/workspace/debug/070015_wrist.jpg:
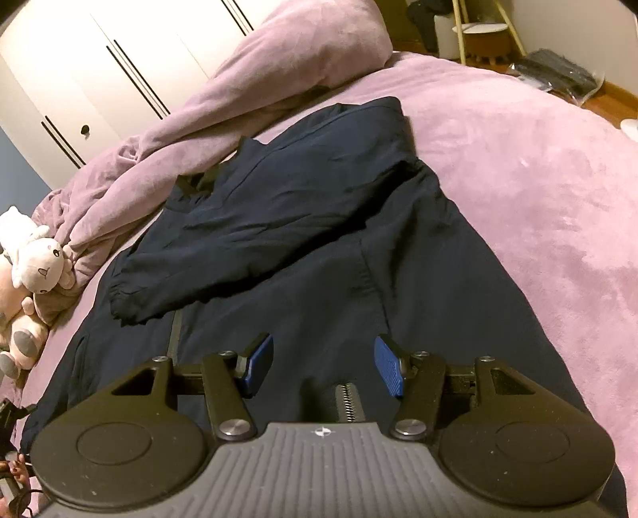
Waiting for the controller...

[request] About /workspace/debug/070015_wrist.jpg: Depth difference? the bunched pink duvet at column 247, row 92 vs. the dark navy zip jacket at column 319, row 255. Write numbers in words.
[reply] two hundred seventy-five millimetres
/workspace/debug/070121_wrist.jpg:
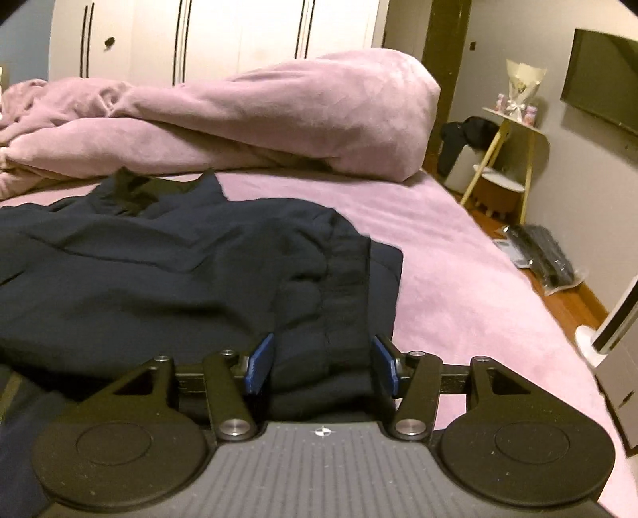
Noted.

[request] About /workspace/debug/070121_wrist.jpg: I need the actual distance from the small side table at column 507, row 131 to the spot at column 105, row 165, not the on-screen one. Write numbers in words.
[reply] one thousand nine hundred seventy-three millimetres
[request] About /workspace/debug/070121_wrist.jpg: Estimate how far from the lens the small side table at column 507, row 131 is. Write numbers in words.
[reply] one thousand four hundred forty-eight millimetres
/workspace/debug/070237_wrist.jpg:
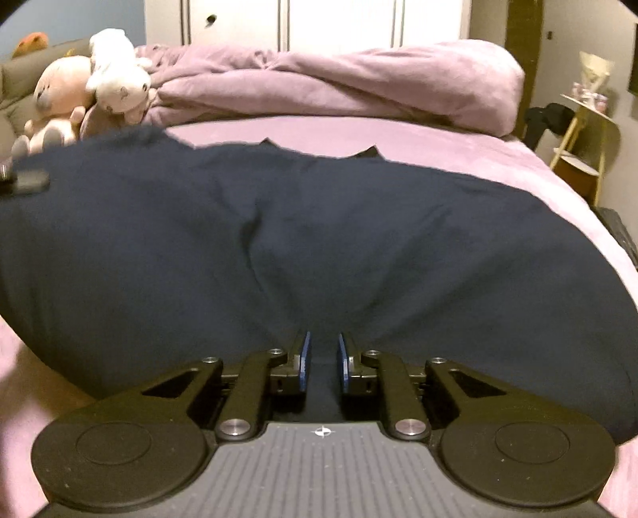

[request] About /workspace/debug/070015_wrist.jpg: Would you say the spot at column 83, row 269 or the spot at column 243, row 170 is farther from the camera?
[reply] the spot at column 83, row 269
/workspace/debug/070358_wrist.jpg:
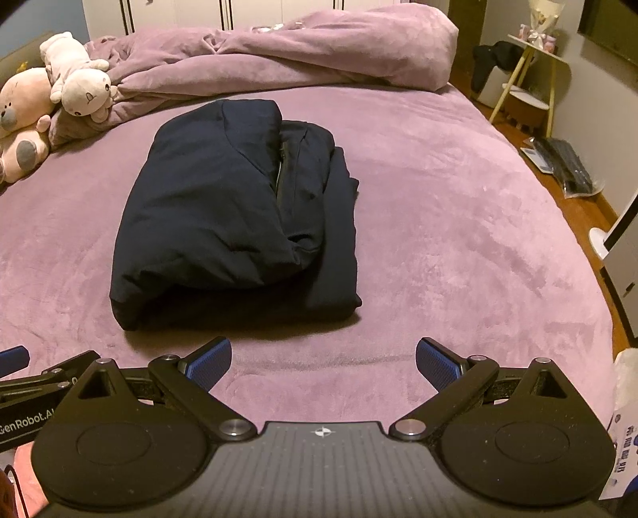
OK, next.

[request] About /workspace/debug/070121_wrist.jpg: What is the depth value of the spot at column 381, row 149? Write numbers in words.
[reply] four hundred sixty-one millimetres
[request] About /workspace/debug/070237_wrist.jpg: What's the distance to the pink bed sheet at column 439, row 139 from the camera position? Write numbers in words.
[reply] five hundred thirty-five millimetres
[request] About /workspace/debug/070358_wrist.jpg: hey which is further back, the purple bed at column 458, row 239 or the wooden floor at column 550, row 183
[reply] the wooden floor
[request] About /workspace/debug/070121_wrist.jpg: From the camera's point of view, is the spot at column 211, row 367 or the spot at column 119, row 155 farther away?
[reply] the spot at column 119, row 155
